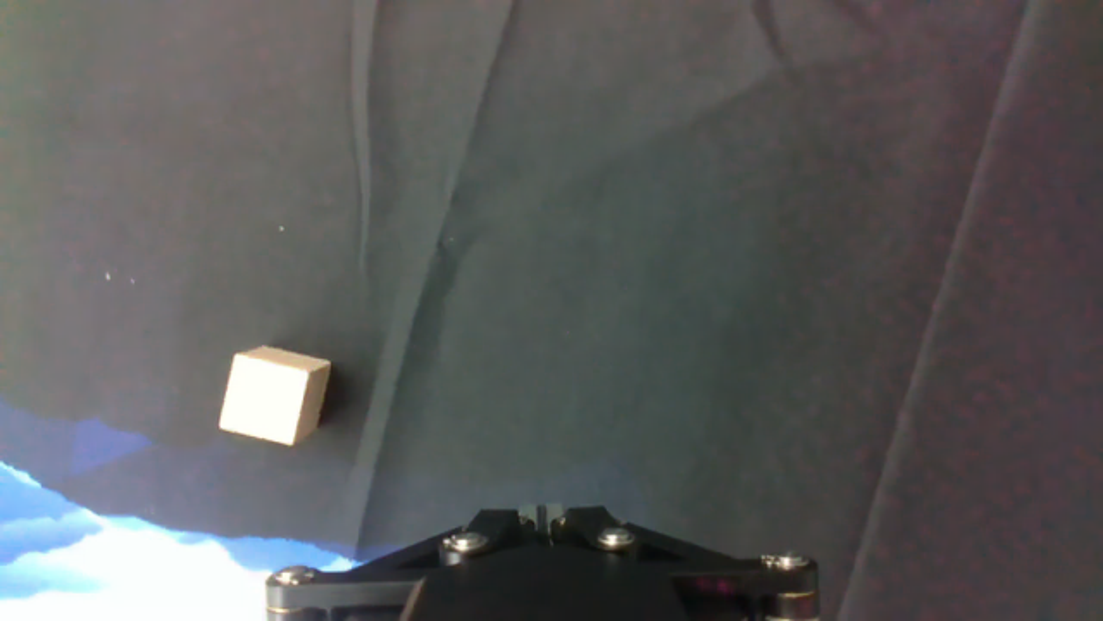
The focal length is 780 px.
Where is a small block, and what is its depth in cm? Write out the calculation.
Pixel: (278, 378)
Endpoints: (227, 384), (321, 406)
Size in the image = √((321 − 227)² + (406 − 384)²) = 97 px
Actual size ≈ 3.8 cm
Depth = focal length × actual size ÷ size in the image = 780 × 3.8 ÷ 97 = 30.6 cm
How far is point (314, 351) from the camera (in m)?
0.336
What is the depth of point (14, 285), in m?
0.344
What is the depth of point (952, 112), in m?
0.311
